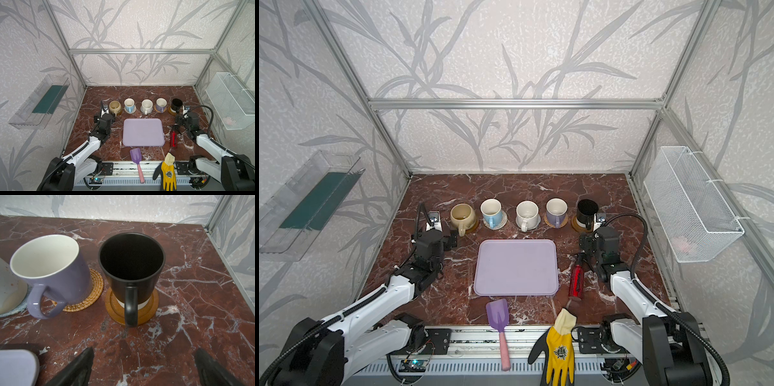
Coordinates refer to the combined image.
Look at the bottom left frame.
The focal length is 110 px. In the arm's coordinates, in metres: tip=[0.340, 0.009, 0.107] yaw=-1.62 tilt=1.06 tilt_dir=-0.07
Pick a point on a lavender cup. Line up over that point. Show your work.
Lavender cup: pixel (56, 274)
Where the gripper would land: (138, 360)
Gap right in the picture ≈ -0.111 m
Gap up in the picture ≈ 0.087 m
Picture right, in the arm's axes = (cos(yaw), sin(yaw)) = (cos(-1.62), sin(-1.62)) = (-0.049, -0.999)
Picture up, in the arm's axes = (-sin(yaw), cos(yaw)) = (0.999, -0.049)
Move = gap right × picture right + gap up × picture up = -0.111 × (-0.049, -0.999) + 0.087 × (0.999, -0.049) = (0.092, 0.107) m
Target = tip + move = (0.340, 0.009) + (0.092, 0.107) = (0.432, 0.116) m
Distance to move = √(0.092² + 0.107²) = 0.141 m
Lined up before the move (within 0.02 m)? 0.141 ≥ 0.02, so no
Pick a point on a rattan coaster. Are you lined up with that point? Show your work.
Rattan coaster: pixel (95, 287)
Where the gripper would land: (138, 360)
Gap right in the picture ≈ -0.098 m
Gap up in the picture ≈ 0.129 m
Picture right, in the arm's axes = (cos(yaw), sin(yaw)) = (cos(-1.62), sin(-1.62)) = (-0.049, -0.999)
Picture up, in the arm's axes = (-sin(yaw), cos(yaw)) = (0.999, -0.049)
Move = gap right × picture right + gap up × picture up = -0.098 × (-0.049, -0.999) + 0.129 × (0.999, -0.049) = (0.134, 0.092) m
Target = tip + move = (0.340, 0.009) + (0.134, 0.092) = (0.474, 0.101) m
Distance to move = √(0.134² + 0.092²) = 0.163 m
Lined up (within 0.02 m)? 0.163 ≥ 0.02, so no
